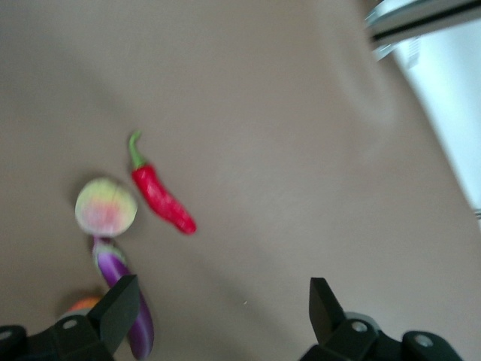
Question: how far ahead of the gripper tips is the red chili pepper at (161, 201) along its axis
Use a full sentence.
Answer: Along where the gripper points, the separation between its tips and the red chili pepper at (161, 201) is 0.25m.

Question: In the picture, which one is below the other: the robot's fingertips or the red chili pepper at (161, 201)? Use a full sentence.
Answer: The robot's fingertips appear below the red chili pepper at (161, 201) in the picture.

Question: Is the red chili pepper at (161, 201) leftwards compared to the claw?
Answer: yep

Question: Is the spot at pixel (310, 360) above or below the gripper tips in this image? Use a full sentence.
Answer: In the image, the spot at pixel (310, 360) is below the gripper tips.

